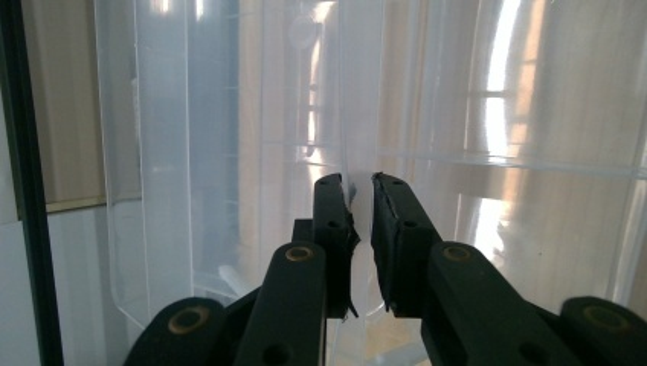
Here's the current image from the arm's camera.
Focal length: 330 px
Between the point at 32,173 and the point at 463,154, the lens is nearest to the point at 463,154.
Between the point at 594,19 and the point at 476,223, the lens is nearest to the point at 594,19.
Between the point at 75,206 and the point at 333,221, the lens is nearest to the point at 333,221.
